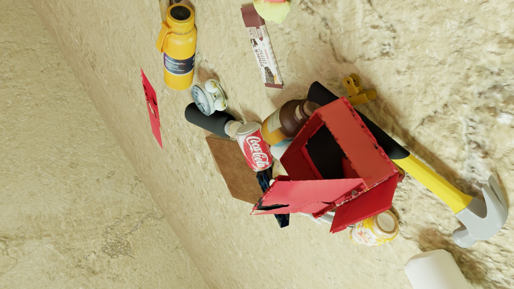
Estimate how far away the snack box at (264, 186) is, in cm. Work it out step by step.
Edges: (263, 170), (283, 227)
Actual size across the line of sight: about 14.8 cm
Size in the image = sqrt((283 - 263)^2 + (227 - 170)^2) = 60 px
Focal length: about 370 px
Distance from the camera = focal length * actual size / size in the image = 370 * 14.8 / 60 = 91.3 cm
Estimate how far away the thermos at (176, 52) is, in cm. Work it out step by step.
Edges: (179, 3), (173, 89)
Actual size across the line of sight: about 20.5 cm
Size in the image = sqrt((179 - 173)^2 + (89 - 3)^2) = 86 px
Distance from the camera = focal length * actual size / size in the image = 370 * 20.5 / 86 = 88.2 cm
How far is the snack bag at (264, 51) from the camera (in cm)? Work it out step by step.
Edges: (249, 6), (275, 88)
Actual size across the line of sight: about 16.0 cm
Size in the image = sqrt((275 - 249)^2 + (88 - 6)^2) = 86 px
Distance from the camera = focal length * actual size / size in the image = 370 * 16.0 / 86 = 68.8 cm
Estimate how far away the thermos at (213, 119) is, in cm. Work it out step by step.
Edges: (189, 103), (235, 119)
Actual size across the line of sight: about 12.6 cm
Size in the image = sqrt((235 - 189)^2 + (119 - 103)^2) = 49 px
Distance from the camera = focal length * actual size / size in the image = 370 * 12.6 / 49 = 95.1 cm
